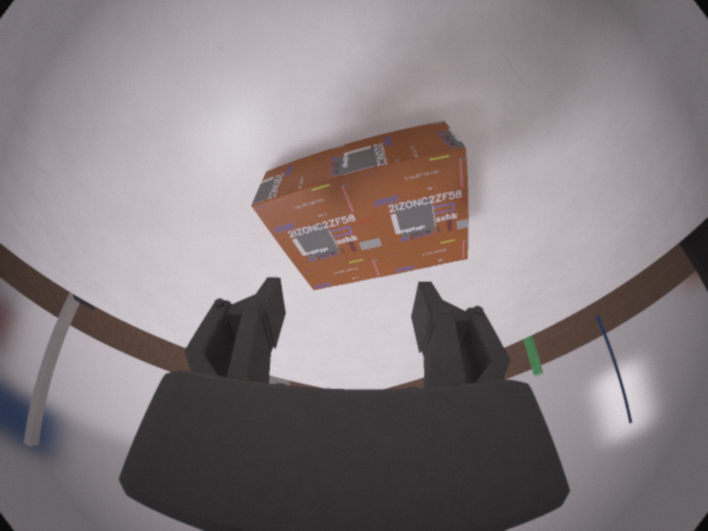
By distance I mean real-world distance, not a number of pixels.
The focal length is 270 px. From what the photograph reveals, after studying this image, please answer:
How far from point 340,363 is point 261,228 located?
34.9 centimetres

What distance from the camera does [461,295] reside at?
31.0 cm

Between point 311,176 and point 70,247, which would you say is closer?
point 311,176

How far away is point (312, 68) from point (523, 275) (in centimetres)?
30.7

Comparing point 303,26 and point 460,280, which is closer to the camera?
point 303,26

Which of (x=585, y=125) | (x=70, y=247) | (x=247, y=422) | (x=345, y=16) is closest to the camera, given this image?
(x=247, y=422)

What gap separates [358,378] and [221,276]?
416 millimetres

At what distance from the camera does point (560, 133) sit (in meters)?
0.143

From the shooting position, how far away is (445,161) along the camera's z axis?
13.0 centimetres

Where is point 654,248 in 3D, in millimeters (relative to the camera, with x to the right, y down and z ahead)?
(496, -28, 239)

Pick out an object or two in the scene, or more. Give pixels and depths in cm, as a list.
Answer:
- box (371, 206): 15.4 cm

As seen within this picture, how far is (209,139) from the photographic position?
153 mm

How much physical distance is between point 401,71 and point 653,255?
51.5 cm

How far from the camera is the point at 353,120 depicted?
0.496 feet

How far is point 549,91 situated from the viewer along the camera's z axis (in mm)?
121

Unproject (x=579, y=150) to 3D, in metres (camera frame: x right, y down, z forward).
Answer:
(0.186, -0.094, 0.151)

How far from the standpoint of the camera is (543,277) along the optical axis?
0.287 m

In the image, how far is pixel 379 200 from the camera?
0.493 feet
